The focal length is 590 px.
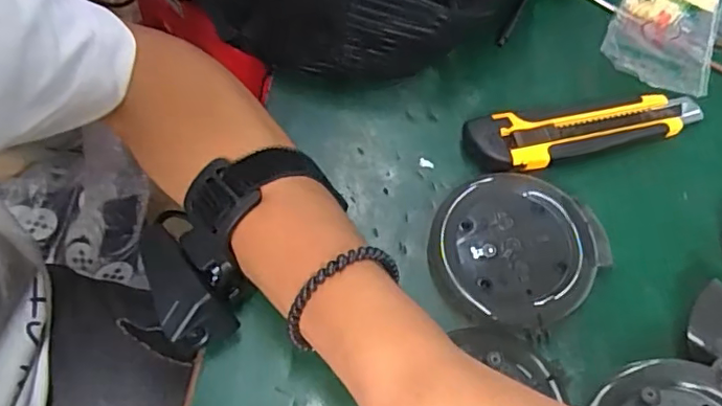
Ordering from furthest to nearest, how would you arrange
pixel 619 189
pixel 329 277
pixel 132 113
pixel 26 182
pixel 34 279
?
pixel 26 182
pixel 34 279
pixel 619 189
pixel 132 113
pixel 329 277

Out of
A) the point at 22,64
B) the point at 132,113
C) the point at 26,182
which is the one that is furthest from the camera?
the point at 26,182

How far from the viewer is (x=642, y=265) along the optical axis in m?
0.344

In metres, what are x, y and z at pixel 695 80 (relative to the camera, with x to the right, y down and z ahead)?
(0.216, -0.080, 0.379)

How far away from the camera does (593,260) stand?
32.4 cm

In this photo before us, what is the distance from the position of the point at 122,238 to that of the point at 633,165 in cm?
81.4

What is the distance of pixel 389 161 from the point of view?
0.366 meters

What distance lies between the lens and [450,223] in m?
0.339

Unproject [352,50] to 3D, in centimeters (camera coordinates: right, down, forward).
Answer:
(-0.6, -9.5, 36.7)

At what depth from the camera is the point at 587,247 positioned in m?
0.329

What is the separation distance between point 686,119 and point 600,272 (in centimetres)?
13.4

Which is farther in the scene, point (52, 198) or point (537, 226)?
point (52, 198)

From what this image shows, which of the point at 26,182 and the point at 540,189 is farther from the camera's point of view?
the point at 26,182

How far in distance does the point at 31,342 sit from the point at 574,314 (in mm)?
351

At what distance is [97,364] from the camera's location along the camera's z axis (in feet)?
1.376

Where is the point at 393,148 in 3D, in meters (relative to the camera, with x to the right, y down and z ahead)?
(0.021, -0.035, 0.368)

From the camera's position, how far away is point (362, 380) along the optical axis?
22.1 cm

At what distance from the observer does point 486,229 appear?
332mm

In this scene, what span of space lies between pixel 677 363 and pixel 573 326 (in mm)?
51

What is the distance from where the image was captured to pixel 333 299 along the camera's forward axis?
23.3cm

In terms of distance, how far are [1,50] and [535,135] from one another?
286mm

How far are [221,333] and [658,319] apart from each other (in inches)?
9.40

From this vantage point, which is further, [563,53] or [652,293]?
[563,53]
